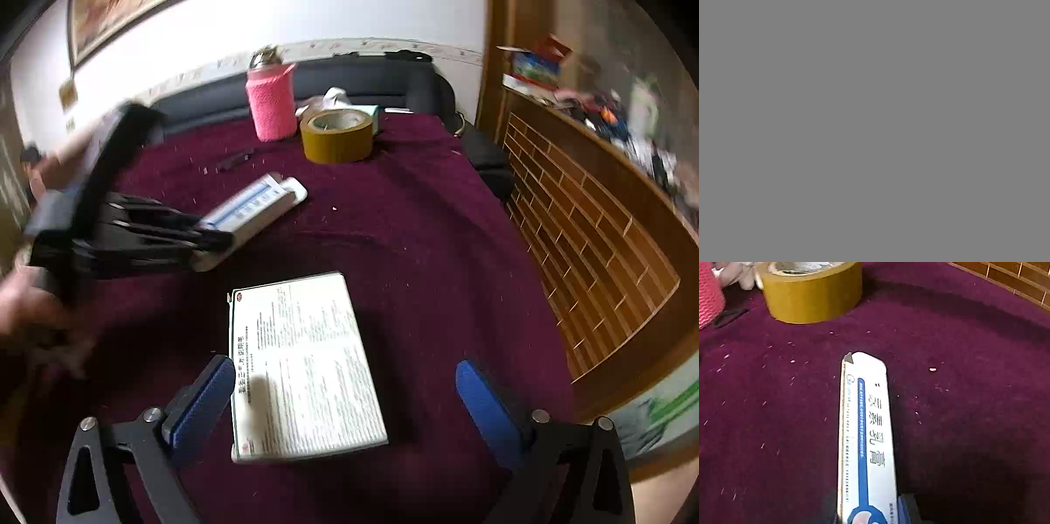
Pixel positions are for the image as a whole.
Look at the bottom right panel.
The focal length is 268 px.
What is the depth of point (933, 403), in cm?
18.0
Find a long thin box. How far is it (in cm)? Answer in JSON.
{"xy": [867, 461], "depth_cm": 12.6}
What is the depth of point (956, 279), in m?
0.28
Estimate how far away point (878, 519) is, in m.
0.11
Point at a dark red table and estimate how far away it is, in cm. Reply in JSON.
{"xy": [981, 400], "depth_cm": 18.1}
